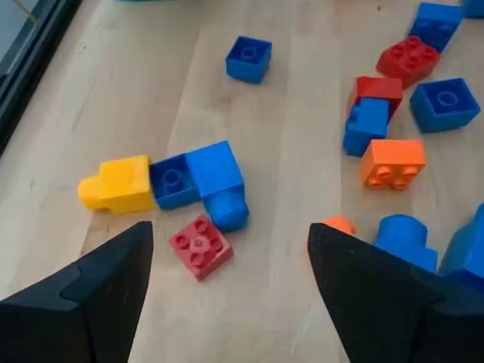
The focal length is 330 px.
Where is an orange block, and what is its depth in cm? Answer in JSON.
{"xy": [393, 160], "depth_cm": 21.3}
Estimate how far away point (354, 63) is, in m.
0.293
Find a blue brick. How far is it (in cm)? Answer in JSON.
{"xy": [366, 124], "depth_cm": 22.8}
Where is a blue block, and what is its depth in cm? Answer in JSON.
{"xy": [445, 107], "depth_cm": 23.7}
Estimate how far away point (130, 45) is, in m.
0.347
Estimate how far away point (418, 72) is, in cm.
26.0
